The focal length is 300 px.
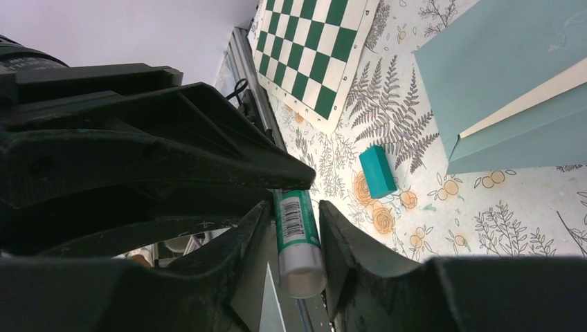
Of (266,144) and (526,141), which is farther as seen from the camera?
(526,141)

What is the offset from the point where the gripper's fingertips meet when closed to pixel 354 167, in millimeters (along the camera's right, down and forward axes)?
(68, -21, 198)

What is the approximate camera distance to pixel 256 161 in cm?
14.5

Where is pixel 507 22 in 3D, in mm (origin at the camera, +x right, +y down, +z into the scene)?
(152, -106, 214)

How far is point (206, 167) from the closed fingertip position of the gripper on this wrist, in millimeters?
48

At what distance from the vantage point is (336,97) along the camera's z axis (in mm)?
377

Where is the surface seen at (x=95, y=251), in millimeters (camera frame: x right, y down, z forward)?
(-80, 32, 117)

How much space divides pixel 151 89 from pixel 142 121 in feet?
0.088

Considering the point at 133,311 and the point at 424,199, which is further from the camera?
the point at 424,199

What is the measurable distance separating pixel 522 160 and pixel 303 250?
180 mm

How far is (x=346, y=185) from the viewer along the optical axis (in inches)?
14.14

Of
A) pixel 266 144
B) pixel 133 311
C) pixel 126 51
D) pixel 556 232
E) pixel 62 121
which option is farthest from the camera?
pixel 126 51

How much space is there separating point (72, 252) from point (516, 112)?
265 mm

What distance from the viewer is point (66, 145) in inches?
3.49

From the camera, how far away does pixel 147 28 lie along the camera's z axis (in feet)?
2.178

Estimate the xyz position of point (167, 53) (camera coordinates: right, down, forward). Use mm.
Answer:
(-314, -283, 726)

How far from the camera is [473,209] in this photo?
0.231 m

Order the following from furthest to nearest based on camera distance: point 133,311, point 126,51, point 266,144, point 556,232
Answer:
1. point 126,51
2. point 556,232
3. point 266,144
4. point 133,311

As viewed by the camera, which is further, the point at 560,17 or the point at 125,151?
the point at 560,17

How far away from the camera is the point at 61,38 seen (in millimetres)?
626

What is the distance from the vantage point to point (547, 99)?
192 mm

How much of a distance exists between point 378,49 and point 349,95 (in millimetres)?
60

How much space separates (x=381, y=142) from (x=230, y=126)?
198mm

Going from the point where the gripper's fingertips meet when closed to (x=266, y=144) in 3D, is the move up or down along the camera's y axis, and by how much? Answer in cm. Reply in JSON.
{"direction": "up", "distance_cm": 3.1}

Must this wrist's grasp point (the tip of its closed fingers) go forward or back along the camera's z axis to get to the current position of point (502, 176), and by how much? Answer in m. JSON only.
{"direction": "forward", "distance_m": 0.065}

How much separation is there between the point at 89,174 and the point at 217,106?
0.075m

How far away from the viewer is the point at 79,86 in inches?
4.52
